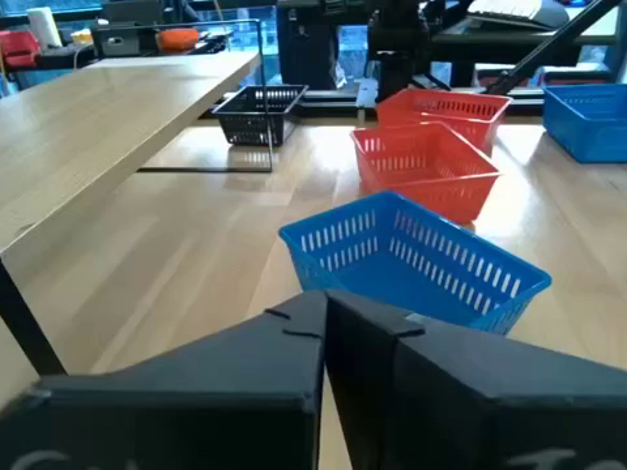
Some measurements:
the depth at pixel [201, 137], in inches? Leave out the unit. 29.1
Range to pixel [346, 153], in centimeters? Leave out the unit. 64.5
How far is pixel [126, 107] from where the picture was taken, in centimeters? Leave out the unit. 33.9
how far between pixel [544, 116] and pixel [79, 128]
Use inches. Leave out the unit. 27.5
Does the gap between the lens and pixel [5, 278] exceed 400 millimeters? nope
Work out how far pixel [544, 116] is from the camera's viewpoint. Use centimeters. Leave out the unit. 71.6
